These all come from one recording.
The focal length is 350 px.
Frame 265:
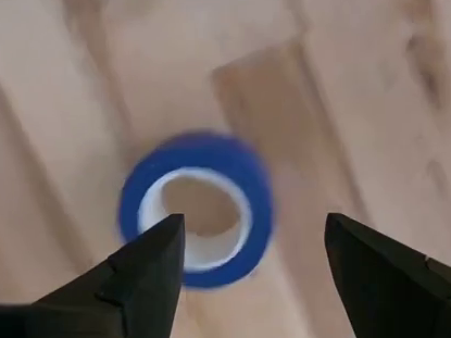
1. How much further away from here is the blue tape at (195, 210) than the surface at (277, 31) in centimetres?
2.9 cm
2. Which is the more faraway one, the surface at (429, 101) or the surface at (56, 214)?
the surface at (56, 214)
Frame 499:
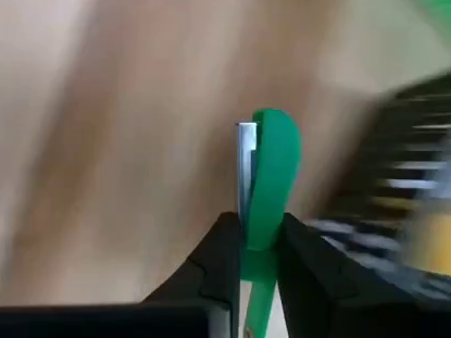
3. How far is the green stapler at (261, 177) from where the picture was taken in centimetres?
9.5 cm
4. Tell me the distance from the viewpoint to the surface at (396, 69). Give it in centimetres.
16.9 cm
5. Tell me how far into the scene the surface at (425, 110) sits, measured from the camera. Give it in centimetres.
12.4 cm
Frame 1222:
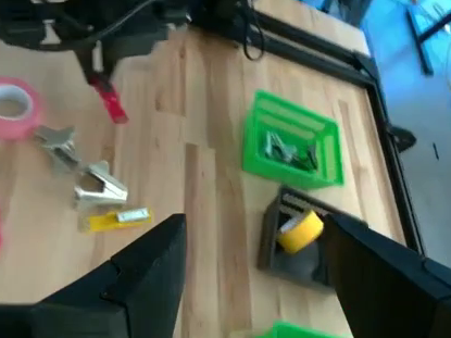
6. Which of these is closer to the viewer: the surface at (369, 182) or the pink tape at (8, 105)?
the pink tape at (8, 105)
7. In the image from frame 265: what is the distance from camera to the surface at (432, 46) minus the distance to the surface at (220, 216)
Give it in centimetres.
-3.1 cm
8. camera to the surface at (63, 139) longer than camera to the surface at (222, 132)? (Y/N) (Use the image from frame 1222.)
N
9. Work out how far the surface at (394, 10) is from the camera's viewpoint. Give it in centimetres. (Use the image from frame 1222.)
300.3 cm
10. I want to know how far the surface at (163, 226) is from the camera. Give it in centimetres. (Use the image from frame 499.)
12.6 cm
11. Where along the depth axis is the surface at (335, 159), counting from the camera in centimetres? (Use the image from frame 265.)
16.4 cm
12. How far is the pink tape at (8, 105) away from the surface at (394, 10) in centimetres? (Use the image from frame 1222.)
337.8 cm
